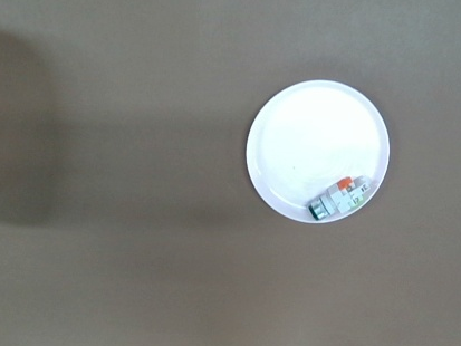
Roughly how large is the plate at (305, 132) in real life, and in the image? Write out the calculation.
Actual size: about 18.5 cm
Edge pixels: (246, 152), (389, 152)
Size in pixels = 389 - 246 = 143 px
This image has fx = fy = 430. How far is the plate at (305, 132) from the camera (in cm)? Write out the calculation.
Distance = focal length * actual size / size in pixels = 430 * 18.5 / 143 = 55.6 cm
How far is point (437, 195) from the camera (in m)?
0.591
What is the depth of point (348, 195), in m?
0.555
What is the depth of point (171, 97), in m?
0.551
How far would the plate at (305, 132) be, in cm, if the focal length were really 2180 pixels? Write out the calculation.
Distance = focal length * actual size / size in pixels = 2180 * 18.5 / 143 = 282.0 cm
